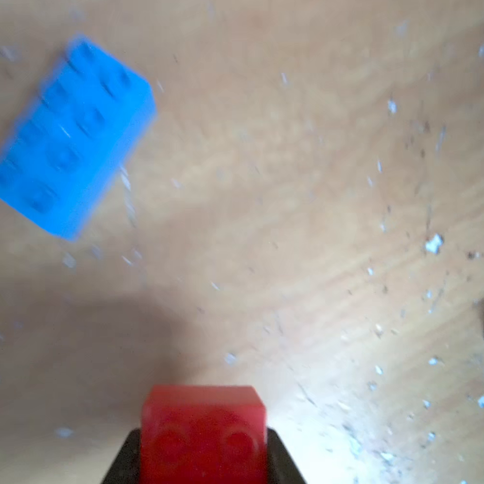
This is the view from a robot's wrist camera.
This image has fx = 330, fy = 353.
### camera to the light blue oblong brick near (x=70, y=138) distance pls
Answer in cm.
11.9 centimeters.

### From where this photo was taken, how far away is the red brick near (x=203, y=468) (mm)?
76 millimeters.

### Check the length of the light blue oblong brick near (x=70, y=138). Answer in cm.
6.3 centimeters.

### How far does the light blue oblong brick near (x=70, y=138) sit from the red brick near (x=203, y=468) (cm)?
10.8 centimeters.

